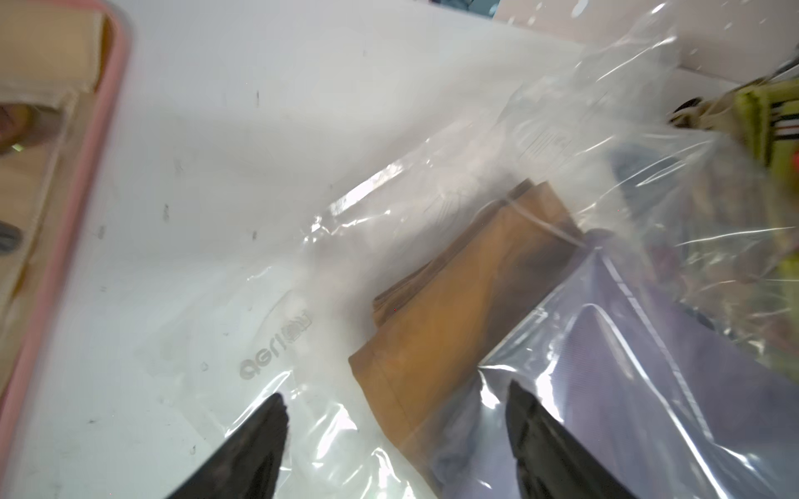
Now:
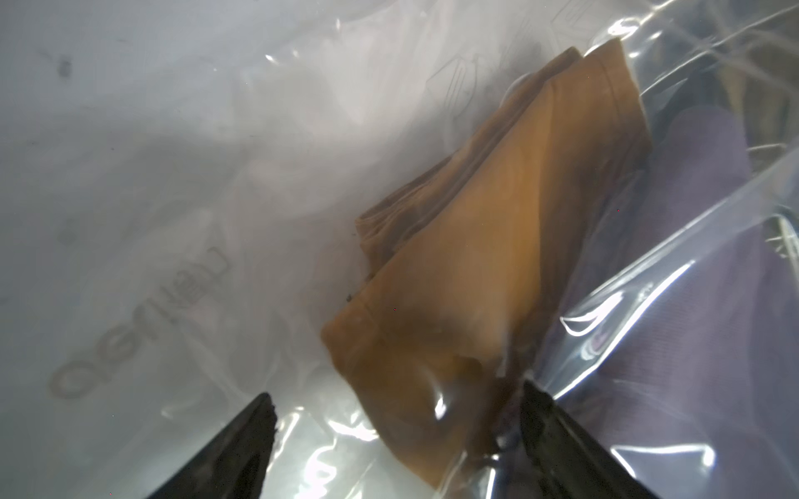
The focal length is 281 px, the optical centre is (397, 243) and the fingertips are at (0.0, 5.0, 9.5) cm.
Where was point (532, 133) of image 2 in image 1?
[480, 248]
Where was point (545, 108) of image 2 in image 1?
[495, 228]
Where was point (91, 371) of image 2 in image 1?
[253, 368]
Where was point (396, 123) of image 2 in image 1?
[404, 240]
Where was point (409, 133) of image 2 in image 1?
[412, 244]
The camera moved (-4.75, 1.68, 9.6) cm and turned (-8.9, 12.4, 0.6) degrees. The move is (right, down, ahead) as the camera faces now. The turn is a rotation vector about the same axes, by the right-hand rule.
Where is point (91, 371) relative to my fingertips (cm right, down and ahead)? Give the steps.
Match in image 1: (253, 368)
Lens distortion: small
Without the rotation = (253, 368) rotated by (8.9, -12.4, -0.6) degrees = (179, 334)
Parallax in x = 179 - 91 = 88 px
Pixels from centre = 179 - 397 = -218 px
Depth = (focal length × move right - pixels from centre × move ahead) / parallax = (281 × (-4.75) - (-218) × 9.6) / 88 = (-1334.75 - (-2092.8)) / 88 = 758.05 / 88 = 8.6 cm
Right of the camera ≈ -9.5 cm
Down from the camera ≈ 3.7 cm
From the fingertips = (right, down, depth) - fingertips = (-9.5, 3.7, 8.6) - (0.0, 5.0, 9.5) = (-9.5, -1.3, -0.9) cm
Would closing now pinch that exact spot? no
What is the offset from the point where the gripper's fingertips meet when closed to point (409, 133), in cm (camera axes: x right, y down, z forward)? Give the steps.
Match in image 1: (412, 244)
Lens distortion: small, but non-square pixels can throw off triangulation
Estimated depth ≈ 14.7 cm
Right of the camera ≈ 0.6 cm
Down from the camera ≈ -5.4 cm
From the fingertips = (right, down, depth) - fingertips = (0.6, -5.4, 14.7) - (0.0, 5.0, 9.5) = (0.6, -10.4, 5.2) cm
Would closing now pinch that exact spot? no
